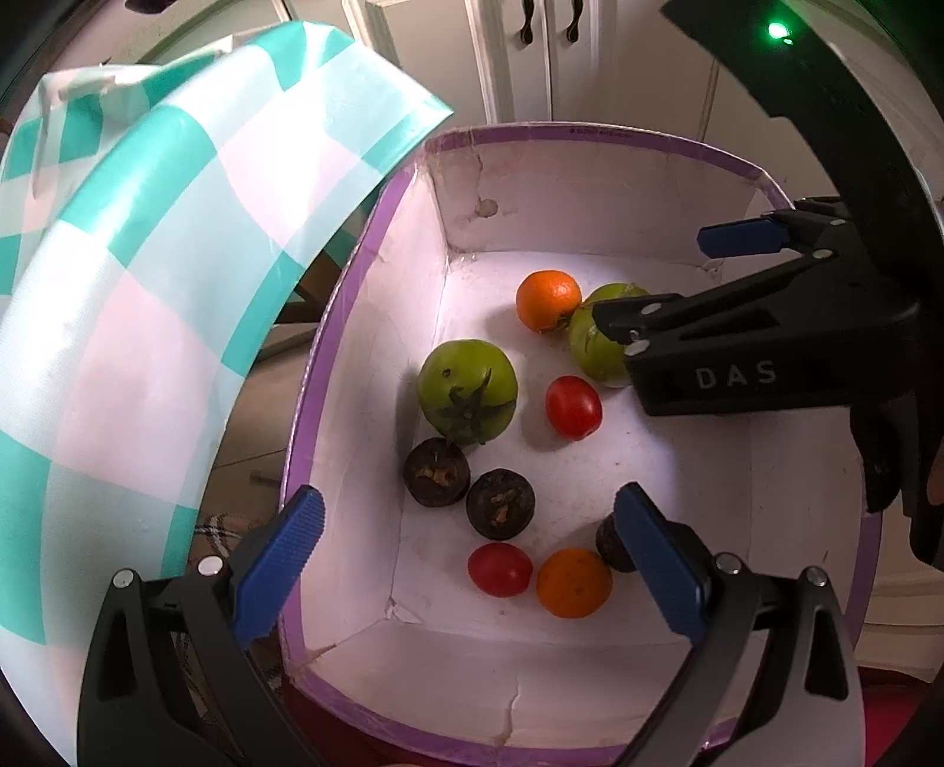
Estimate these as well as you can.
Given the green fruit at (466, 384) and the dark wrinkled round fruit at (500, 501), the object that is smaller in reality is the dark wrinkled round fruit.
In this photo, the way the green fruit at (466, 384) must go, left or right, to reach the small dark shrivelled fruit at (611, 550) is right.
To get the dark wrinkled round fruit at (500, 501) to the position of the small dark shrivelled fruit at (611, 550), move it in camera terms 6.2 cm to the right, 2.6 cm down and 1.9 cm back.
